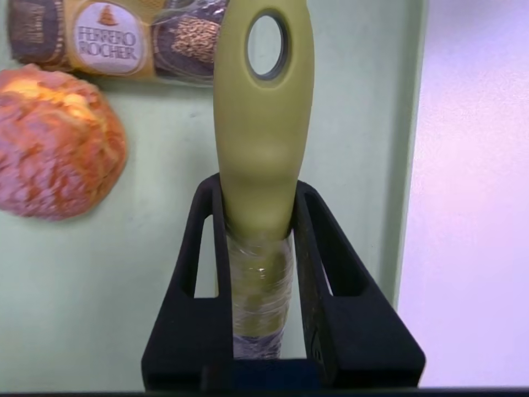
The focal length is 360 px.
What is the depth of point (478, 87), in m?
0.18
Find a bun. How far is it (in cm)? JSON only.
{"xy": [41, 143], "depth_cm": 15.1}
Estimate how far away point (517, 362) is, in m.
0.20
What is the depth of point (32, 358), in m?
0.23
